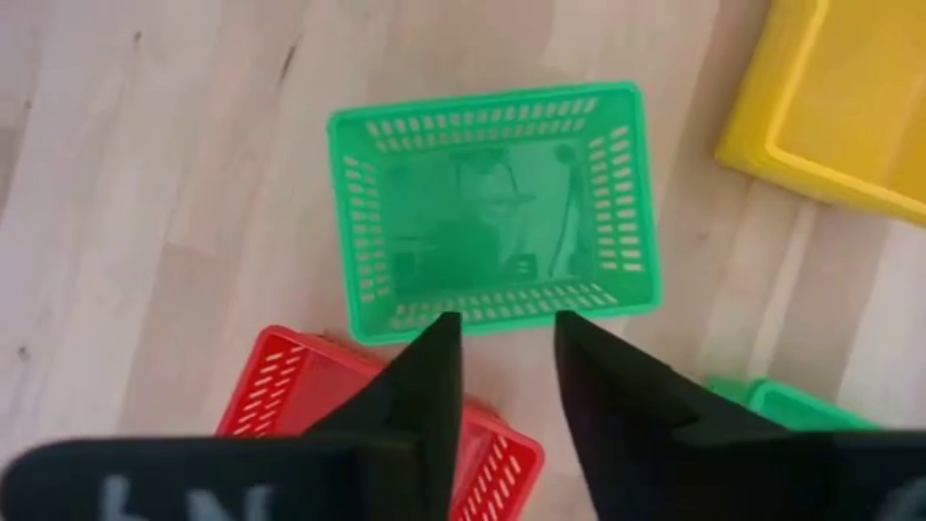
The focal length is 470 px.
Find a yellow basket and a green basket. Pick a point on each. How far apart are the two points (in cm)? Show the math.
Yellow basket: pixel (825, 135), depth: about 26.8 cm
Green basket: pixel (497, 230), depth: about 27.7 cm
Offset across the image: about 19.8 cm
Depth offset = 27.7 - 26.8 = 0.9 cm
Straight-line distance = sqrt(offset across the image^2 + depth offset^2) = sqrt(19.8^2 + 0.9^2) = 19.8 cm
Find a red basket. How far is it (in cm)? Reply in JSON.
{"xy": [304, 375], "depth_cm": 26.9}
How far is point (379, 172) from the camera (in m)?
0.271
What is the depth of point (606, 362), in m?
0.081
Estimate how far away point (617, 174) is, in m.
0.250
